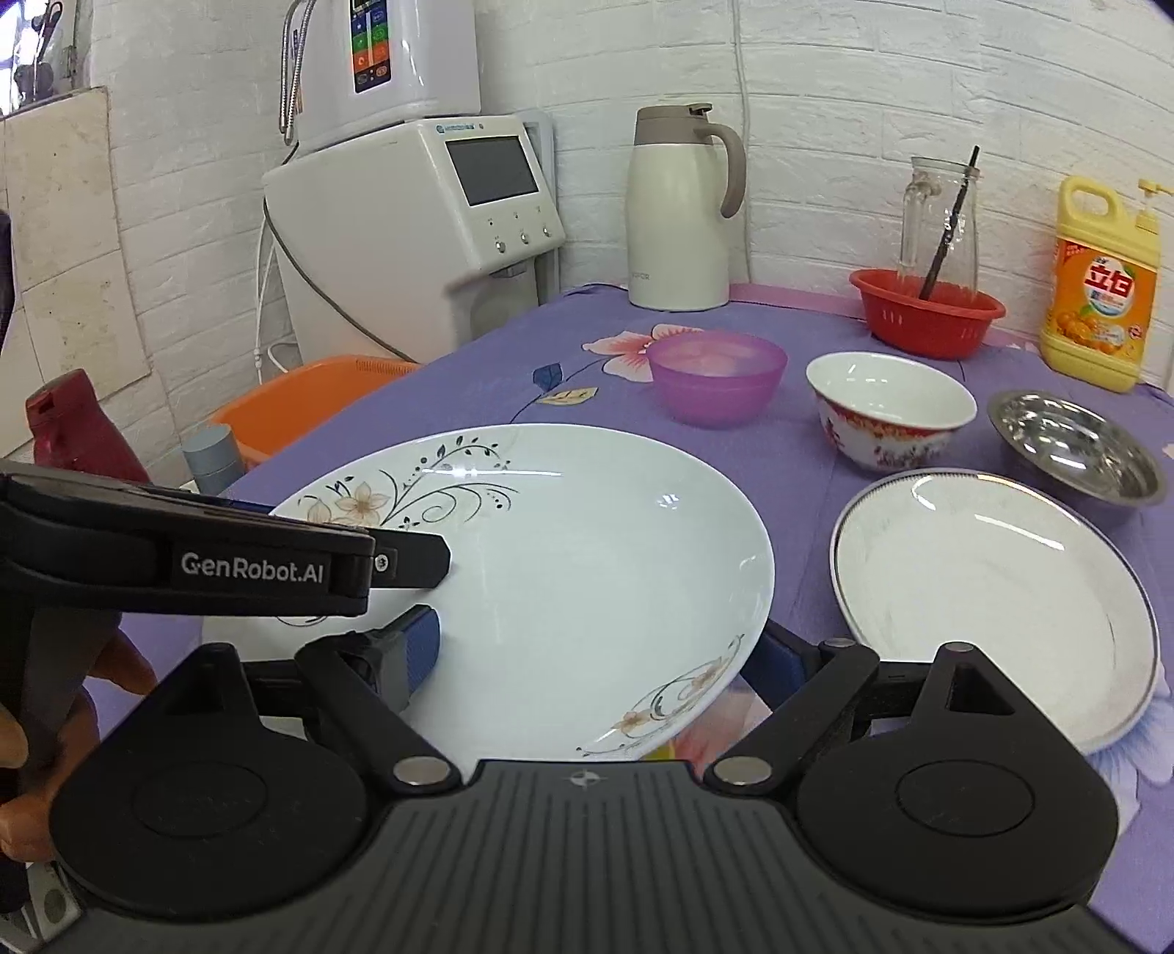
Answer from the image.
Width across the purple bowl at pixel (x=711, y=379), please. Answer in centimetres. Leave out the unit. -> 8.6
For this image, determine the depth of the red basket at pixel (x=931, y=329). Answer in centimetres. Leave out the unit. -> 45.4
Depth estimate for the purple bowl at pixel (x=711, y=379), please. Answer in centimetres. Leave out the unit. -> 33.8
